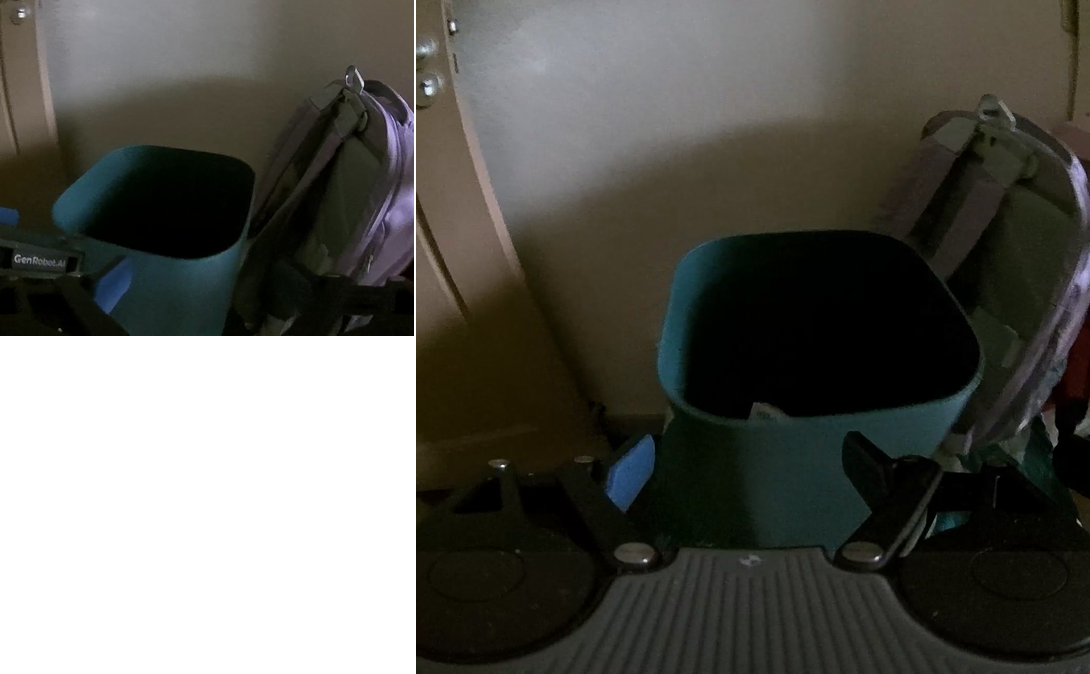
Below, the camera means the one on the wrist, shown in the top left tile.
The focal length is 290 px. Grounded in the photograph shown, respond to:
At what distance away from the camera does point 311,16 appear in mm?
484

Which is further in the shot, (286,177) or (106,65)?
(106,65)

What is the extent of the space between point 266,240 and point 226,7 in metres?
0.448

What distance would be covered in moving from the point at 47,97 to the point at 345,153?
26.20 inches

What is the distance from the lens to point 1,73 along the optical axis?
596 millimetres

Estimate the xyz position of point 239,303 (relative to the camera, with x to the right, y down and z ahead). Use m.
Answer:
(0.057, 0.238, 0.474)

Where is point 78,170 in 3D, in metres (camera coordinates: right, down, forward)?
(-0.390, 0.002, 0.830)

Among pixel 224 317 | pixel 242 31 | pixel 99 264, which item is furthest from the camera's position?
pixel 242 31

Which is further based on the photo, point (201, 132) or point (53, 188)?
point (53, 188)

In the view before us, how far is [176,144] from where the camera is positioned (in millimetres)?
699

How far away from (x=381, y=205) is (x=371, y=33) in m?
0.377

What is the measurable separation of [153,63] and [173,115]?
130 millimetres

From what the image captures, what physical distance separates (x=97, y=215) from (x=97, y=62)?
430mm

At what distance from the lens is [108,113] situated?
27.97 inches

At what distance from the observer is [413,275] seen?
35.6 cm

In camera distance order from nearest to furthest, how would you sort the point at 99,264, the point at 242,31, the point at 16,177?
the point at 99,264, the point at 242,31, the point at 16,177

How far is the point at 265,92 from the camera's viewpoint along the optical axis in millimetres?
584

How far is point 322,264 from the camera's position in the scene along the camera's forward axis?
33.3 cm

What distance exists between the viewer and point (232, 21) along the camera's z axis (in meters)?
0.534

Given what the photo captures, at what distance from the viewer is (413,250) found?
31.7cm

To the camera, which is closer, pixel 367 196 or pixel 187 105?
pixel 367 196

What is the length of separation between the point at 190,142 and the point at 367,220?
47.1 cm

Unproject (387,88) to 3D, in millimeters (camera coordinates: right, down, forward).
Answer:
(248, -115, 339)
